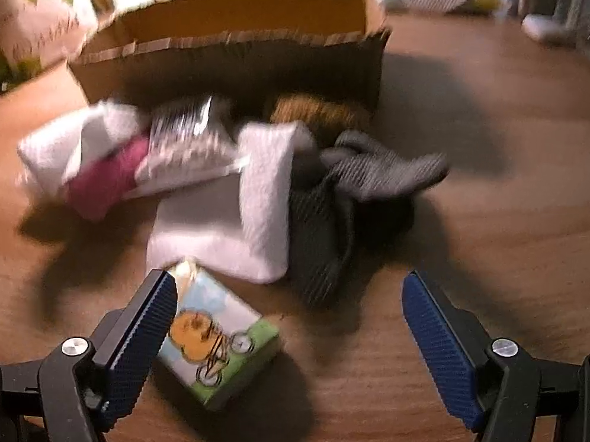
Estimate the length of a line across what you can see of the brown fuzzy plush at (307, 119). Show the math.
Physical size ~ 6.7 cm
Edge pixels: (267, 113), (369, 130)
Size in the image = sqrt((369 - 267)**2 + (130 - 113)**2) = 103 px
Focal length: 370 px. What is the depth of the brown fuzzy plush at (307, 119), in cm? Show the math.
Distance from the camera = focal length * physical size / size in the image = 370 * 6.7 / 103 = 24.1 cm
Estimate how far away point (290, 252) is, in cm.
17.8
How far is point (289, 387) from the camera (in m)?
0.146
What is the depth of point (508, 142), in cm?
24.2
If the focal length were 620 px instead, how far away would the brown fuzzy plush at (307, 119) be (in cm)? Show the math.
Distance from the camera = focal length * physical size / size in the image = 620 * 6.7 / 103 = 40.3 cm
